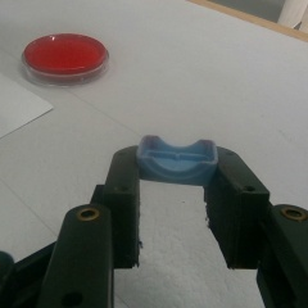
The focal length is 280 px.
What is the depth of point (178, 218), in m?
0.162
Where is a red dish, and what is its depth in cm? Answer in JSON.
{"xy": [64, 54], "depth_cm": 26.1}
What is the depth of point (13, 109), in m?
0.220
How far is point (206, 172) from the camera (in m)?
0.082
